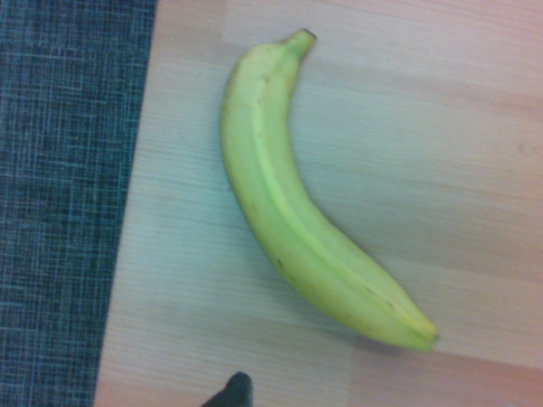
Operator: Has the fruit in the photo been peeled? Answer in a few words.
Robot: No, it is unpeeled.
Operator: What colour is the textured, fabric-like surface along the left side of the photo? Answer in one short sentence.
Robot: It is dark blue-grey.
Operator: Tell me how far into the scene the spot at 295,353 sits, measured from the camera. Use inches.
Robot: 10.7 in
Operator: Depth of the curved banana near 297,220 from the viewer? Use inches.
Robot: 9.7 in
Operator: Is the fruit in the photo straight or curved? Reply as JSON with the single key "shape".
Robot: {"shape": "curved"}
Operator: Next: the spot at 332,297 or the spot at 431,159, which is closer to the camera?
Robot: the spot at 332,297
